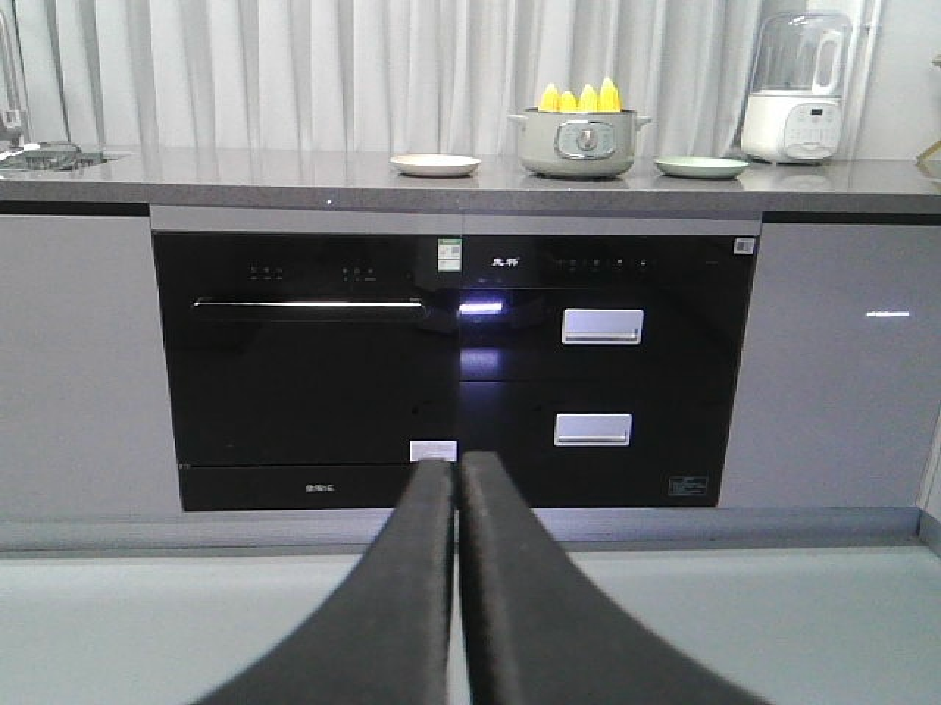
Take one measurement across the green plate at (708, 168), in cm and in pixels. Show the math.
Physical size ≈ 17.8 cm
Endpoints: (657, 166), (745, 170)
Size in the image = √((745 − 657)² + (170 − 166)²) = 88 px
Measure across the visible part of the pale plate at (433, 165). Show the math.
Physical size ≈ 17.5 cm
Endpoints: (391, 164), (476, 167)
Size in the image = √((476 − 391)² + (167 − 164)²) = 85 px
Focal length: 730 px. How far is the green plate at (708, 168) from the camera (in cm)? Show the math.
Distance = focal length × physical size / size in the image = 730 × 17.8 / 88 = 147.7 cm
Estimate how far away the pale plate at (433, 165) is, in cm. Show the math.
Distance = focal length × physical size / size in the image = 730 × 17.5 / 85 = 150.3 cm
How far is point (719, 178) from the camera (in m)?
1.526
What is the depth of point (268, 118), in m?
1.891
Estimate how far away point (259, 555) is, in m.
1.580
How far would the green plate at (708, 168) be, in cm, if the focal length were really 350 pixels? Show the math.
Distance = focal length × physical size / size in the image = 350 × 17.8 / 88 = 70.8 cm
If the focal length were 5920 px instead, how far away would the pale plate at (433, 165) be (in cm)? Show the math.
Distance = focal length × physical size / size in the image = 5920 × 17.5 / 85 = 1218.8 cm
